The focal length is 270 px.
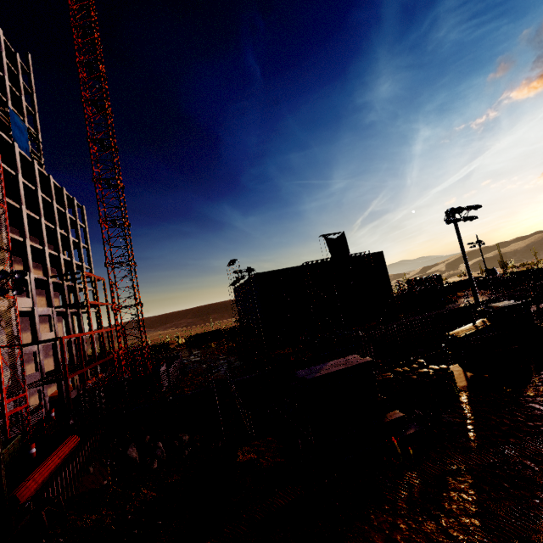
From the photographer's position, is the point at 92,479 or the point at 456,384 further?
the point at 92,479

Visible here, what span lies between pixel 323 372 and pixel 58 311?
39055 mm

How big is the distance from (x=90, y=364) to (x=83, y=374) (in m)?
4.08

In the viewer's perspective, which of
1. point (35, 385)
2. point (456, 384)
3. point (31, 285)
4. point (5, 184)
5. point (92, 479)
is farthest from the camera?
point (5, 184)

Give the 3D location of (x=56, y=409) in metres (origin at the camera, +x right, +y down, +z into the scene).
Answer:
(-24.36, 15.62, 30.75)

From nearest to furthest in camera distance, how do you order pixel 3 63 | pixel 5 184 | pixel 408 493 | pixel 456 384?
pixel 408 493
pixel 456 384
pixel 5 184
pixel 3 63

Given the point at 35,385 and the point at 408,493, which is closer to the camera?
the point at 408,493

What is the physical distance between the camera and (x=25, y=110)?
44312 mm

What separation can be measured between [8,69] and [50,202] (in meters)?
24.7

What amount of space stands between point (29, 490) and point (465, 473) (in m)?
20.0

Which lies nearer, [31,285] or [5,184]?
[31,285]

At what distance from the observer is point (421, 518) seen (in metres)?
8.23

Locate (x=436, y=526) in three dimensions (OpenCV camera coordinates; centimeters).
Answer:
(480, 741, 789)

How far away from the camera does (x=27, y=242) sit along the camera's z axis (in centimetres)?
3131

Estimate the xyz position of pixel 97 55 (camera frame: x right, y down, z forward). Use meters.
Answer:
(-21.41, -26.52, 33.34)

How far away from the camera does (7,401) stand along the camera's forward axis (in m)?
20.0

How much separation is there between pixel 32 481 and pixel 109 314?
105ft

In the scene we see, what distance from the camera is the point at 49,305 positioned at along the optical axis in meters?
34.2

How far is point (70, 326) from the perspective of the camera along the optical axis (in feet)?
125

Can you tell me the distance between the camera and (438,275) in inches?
2336

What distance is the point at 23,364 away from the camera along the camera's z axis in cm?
2248

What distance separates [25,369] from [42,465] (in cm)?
2498

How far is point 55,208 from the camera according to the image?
131 feet
